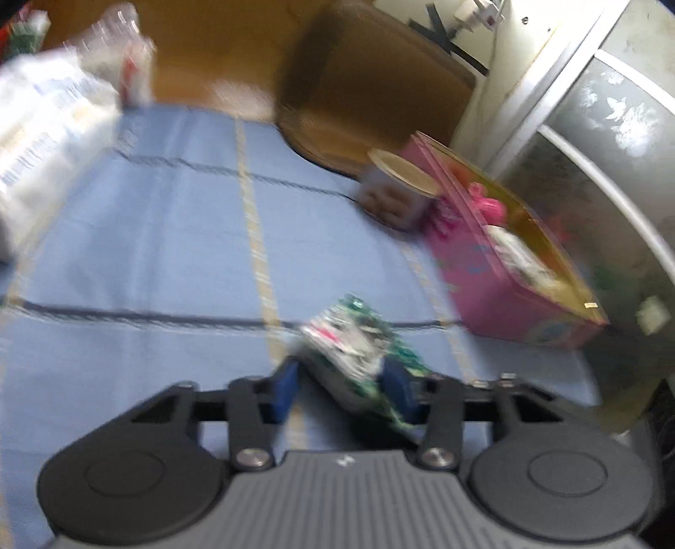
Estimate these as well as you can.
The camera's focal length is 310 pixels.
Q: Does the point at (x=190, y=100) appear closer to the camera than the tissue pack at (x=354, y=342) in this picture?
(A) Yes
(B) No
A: (B)
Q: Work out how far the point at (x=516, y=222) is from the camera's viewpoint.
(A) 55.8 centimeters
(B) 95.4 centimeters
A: (A)
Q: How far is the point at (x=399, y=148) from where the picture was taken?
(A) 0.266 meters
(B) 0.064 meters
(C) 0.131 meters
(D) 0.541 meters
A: (D)
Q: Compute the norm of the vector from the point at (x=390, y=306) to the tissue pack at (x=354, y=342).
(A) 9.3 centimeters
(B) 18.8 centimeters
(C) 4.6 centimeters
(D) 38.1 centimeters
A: (A)
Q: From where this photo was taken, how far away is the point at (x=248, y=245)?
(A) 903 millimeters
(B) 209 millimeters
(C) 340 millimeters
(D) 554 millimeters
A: (B)
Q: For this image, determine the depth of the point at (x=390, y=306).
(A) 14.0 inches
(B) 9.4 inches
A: (B)
